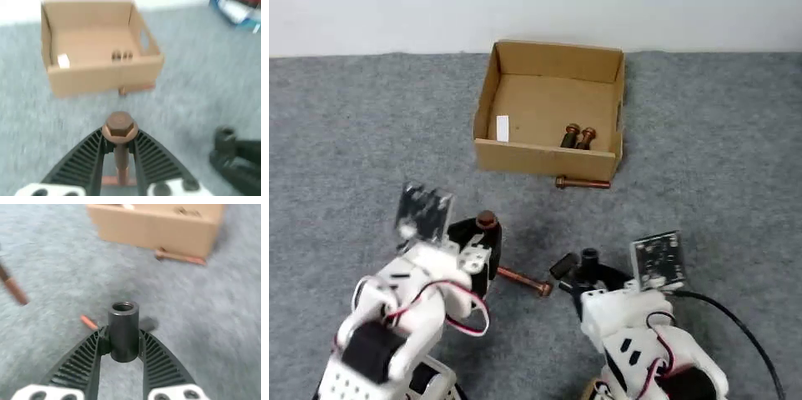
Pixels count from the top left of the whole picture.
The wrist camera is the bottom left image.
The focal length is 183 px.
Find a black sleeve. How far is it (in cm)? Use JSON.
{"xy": [122, 330], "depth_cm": 10.1}
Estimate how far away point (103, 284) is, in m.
0.289
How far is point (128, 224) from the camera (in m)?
0.274
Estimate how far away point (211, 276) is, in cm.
26.3
